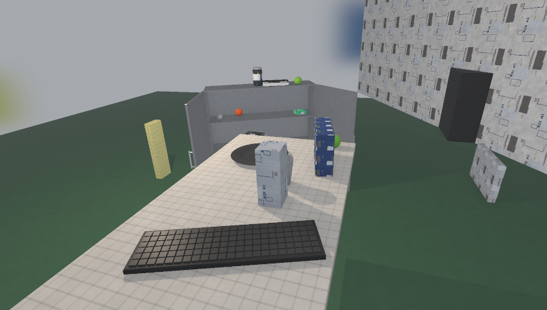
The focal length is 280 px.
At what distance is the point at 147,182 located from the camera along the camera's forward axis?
244.5 cm

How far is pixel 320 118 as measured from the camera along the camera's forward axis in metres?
1.09

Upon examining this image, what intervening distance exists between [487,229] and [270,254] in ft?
5.71

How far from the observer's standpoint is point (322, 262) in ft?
2.01

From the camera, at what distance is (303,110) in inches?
93.62

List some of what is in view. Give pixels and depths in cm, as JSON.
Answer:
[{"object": "keyboard", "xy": [226, 247], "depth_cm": 64.7}, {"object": "box", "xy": [271, 173], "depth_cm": 76.9}]

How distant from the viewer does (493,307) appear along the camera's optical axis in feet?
4.10

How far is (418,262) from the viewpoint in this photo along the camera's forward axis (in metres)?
1.50

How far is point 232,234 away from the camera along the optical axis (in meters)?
0.69

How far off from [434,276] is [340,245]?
0.48 m

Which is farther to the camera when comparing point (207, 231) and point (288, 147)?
point (288, 147)

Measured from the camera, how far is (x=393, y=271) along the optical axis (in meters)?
1.45

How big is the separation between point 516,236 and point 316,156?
154.3 cm

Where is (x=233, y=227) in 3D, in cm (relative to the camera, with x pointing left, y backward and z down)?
(10.1, -70.8, 18.2)

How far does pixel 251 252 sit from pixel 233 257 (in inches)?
1.67

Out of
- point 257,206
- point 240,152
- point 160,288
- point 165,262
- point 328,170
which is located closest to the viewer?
point 160,288

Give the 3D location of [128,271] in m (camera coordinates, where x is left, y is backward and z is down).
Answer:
(0.307, -0.596, 0.246)

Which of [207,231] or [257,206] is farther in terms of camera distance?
[257,206]
